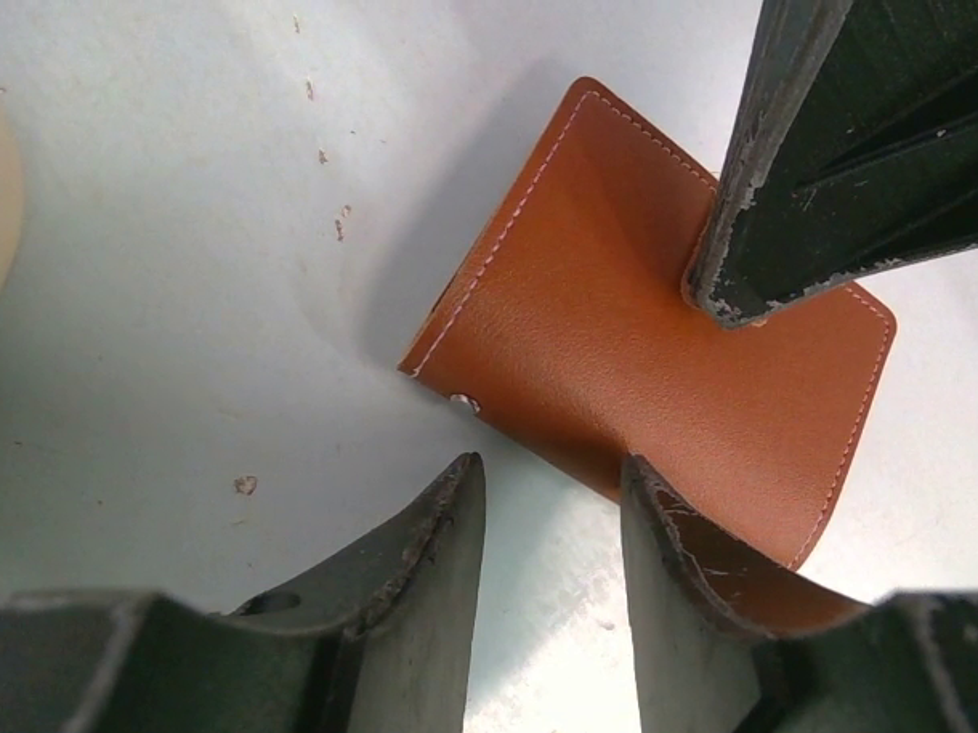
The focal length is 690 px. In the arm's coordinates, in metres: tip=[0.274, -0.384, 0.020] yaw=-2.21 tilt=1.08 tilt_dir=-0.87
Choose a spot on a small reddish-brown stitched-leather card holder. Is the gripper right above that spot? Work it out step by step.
Small reddish-brown stitched-leather card holder: at (595, 368)
Spot straight below the gripper: (550, 469)
Error right in the image ≈ 0.006 m
Error up in the image ≈ 0.022 m
Image right, in the arm's axes = (cos(yaw), sin(yaw)) = (cos(-2.21), sin(-2.21)) = (-0.597, -0.803)
Image up, in the arm's axes = (-sin(yaw), cos(yaw)) = (0.803, -0.597)
Move = error right · image right + error up · image up = 0.006 · (-0.597, -0.803) + 0.022 · (0.803, -0.597) = (0.014, -0.018) m
Goal = tip + move = (0.274, -0.384) + (0.014, -0.018) = (0.288, -0.402) m
Distance to move = √(0.014² + (-0.018)²) = 0.023 m
Lined up (within 0.02 m)? 0.023 ≥ 0.02, so no
